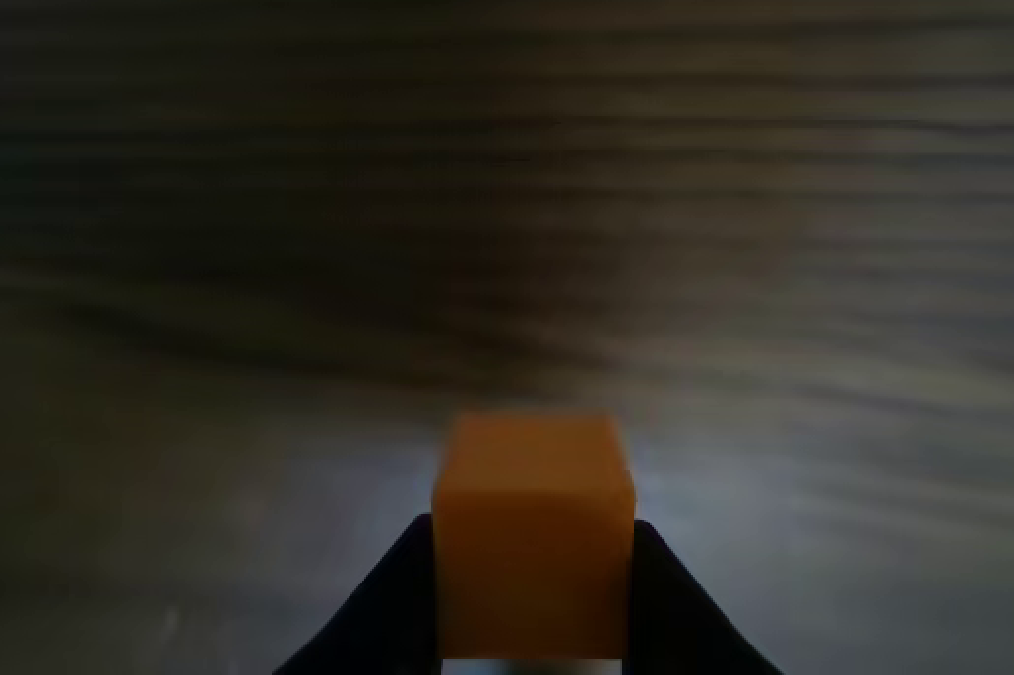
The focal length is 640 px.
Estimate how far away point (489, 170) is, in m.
0.14
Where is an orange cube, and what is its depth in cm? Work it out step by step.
Location: (532, 490)
Edges: (436, 536), (631, 536)
Size in pixels = 631 - 436 = 195 px
Actual size ≈ 2.5 cm
Depth = focal length * actual size / size in pixels = 640 * 2.5 / 195 = 8.2 cm
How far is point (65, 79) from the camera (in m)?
0.13
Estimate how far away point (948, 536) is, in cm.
15.3
